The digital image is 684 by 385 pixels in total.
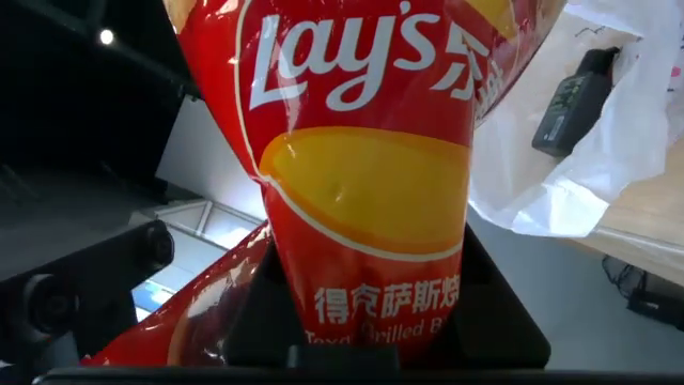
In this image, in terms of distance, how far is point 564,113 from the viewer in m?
0.42

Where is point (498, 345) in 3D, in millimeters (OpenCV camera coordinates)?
(31, 30, 67)

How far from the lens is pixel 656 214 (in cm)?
26.5

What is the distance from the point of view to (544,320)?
5.268 feet

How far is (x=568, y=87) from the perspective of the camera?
43.4 centimetres

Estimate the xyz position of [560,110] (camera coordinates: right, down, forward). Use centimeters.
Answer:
(27.3, -10.0, 42.9)

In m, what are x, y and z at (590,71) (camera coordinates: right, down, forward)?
(0.306, -0.147, 0.421)

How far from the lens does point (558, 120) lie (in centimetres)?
42.7

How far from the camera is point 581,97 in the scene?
413 millimetres

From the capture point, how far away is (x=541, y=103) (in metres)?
0.51

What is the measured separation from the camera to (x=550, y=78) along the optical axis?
1.675 feet

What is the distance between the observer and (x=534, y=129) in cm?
50.0
